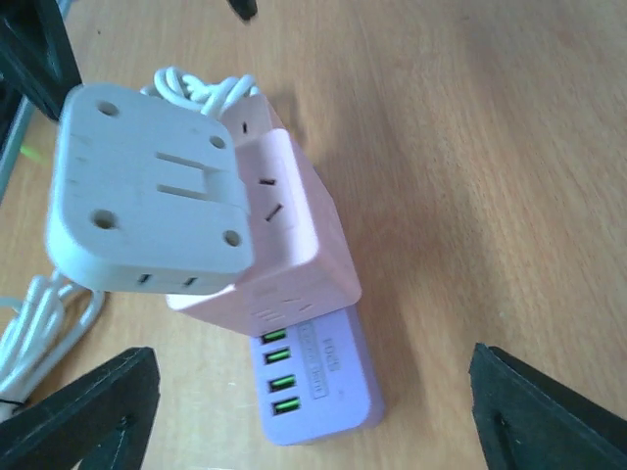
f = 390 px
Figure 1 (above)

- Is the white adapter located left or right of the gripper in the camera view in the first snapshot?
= left
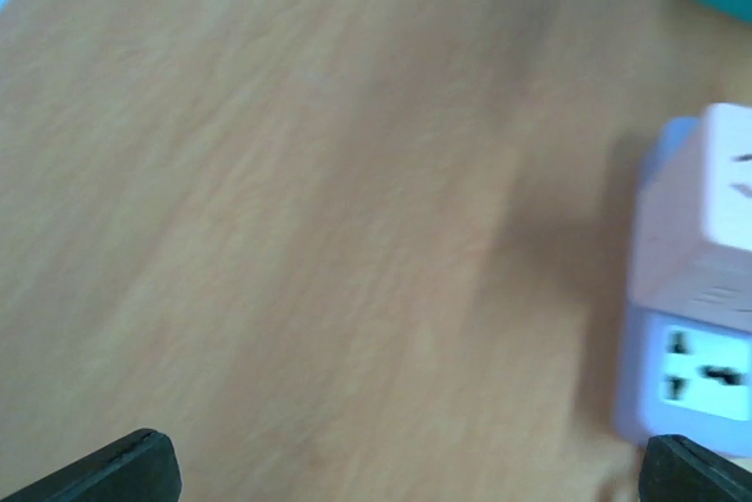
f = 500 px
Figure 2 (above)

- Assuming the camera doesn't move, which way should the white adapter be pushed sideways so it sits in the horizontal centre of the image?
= left
